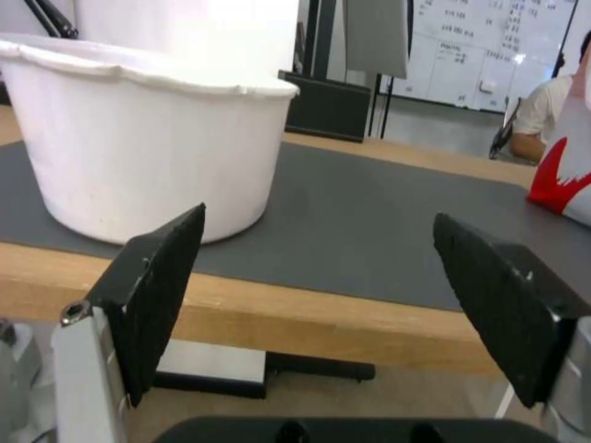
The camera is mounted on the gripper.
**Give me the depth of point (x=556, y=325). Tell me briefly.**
About 7.2 cm.

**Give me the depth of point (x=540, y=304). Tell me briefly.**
About 7.6 cm.

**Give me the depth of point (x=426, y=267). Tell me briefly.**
About 27.6 cm.

